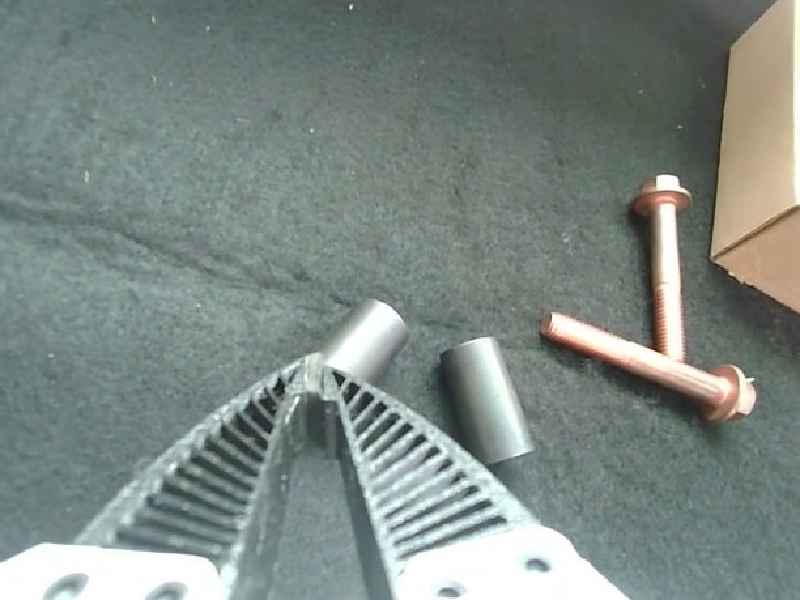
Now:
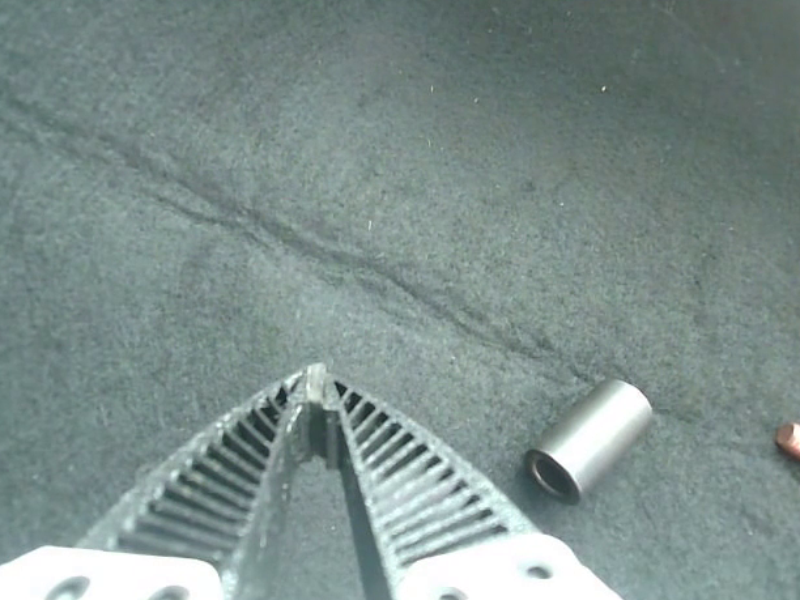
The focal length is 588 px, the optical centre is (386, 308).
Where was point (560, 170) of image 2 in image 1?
[308, 96]
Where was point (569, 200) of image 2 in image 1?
[320, 126]
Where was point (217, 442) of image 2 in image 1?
on the gripper
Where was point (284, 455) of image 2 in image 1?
on the gripper
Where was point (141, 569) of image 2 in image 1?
on the gripper
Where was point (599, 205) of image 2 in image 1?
[352, 129]
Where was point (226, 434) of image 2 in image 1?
on the gripper
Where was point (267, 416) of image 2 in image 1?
on the gripper
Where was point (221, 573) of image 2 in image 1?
on the gripper
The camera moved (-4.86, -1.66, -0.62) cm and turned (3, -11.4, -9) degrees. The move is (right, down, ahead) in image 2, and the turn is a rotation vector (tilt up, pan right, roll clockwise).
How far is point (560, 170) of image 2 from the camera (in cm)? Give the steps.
Same point in image 1: (308, 96)
Lens distortion: small
Corrected for the turn = (308, 96) rotated by (-3, 11.4, 9) degrees = (456, 130)
Shift in x = 456 - 560 = -104 px
Pixels from centre = 456 - 386 = 70 px
Depth = (focal length * move right - pixels from centre * move ahead) / shift = (588 * (-4.86) - 70 * (-0.62)) / (-104) = (-2857.68 - (-43.4)) / (-104) = -2814.28 / (-104) = 27.1 cm
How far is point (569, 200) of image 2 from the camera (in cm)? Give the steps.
Same point in image 1: (320, 126)
Lens distortion: small
Corrected for the turn = (320, 126) rotated by (-3, 11.4, 9) degrees = (464, 160)
Shift in x = 464 - 569 = -105 px
Pixels from centre = 464 - 386 = 78 px
Depth = (focal length * move right - pixels from centre * move ahead) / shift = (588 * (-4.86) - 78 * (-0.62)) / (-105) = (-2857.68 - (-48.36)) / (-105) = -2809.32 / (-105) = 26.8 cm
